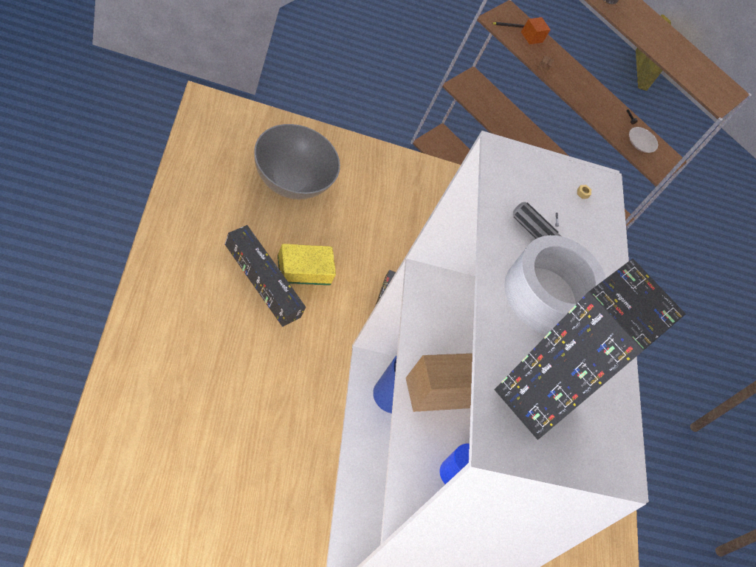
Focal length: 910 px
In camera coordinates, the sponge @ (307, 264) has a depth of 5 ft.
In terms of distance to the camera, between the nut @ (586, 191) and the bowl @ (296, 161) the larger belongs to the bowl.
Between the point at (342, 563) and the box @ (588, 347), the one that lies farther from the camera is the point at (342, 563).
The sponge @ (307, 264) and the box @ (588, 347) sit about 3 ft from each other.
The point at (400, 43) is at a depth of 11 ft.
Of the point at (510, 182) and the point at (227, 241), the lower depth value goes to the point at (510, 182).
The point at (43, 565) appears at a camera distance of 4 ft.
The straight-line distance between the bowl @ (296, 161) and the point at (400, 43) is 5 ft.
